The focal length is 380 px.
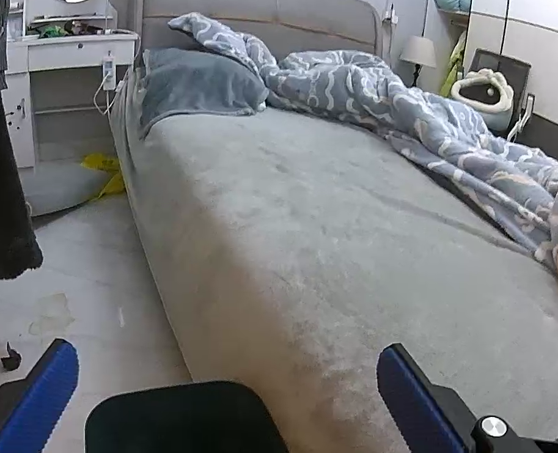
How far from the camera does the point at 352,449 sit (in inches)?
10.67

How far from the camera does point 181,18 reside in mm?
1402

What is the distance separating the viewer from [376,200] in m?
0.642

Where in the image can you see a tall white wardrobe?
[540, 41]

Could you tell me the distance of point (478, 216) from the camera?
0.673 meters

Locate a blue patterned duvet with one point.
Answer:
[429,109]

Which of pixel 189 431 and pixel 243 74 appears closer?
pixel 189 431

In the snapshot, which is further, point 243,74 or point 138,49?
point 138,49

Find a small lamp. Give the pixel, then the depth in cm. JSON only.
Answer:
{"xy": [418, 52], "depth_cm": 233.0}

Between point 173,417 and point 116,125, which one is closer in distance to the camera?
point 173,417

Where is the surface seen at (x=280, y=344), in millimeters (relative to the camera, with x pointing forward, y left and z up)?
(382, -3, -124)

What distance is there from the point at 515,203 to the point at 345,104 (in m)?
0.708

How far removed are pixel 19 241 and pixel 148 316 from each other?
45.5cm

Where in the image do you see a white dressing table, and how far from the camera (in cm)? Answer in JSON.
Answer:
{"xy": [72, 54], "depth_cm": 130.3}

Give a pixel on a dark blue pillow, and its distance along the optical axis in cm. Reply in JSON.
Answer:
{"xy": [198, 81], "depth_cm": 111.5}

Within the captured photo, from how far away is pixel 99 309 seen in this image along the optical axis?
0.884 metres

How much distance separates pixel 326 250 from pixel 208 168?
334 millimetres

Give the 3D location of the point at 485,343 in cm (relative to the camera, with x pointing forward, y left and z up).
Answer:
(33.8, -22.1, -11.8)

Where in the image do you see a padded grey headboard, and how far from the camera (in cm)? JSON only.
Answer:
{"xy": [259, 5], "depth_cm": 174.6}

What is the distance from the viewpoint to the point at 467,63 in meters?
2.259

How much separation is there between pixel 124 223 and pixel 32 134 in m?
0.672

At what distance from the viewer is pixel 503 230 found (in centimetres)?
62.9

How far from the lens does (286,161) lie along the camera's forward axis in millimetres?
746
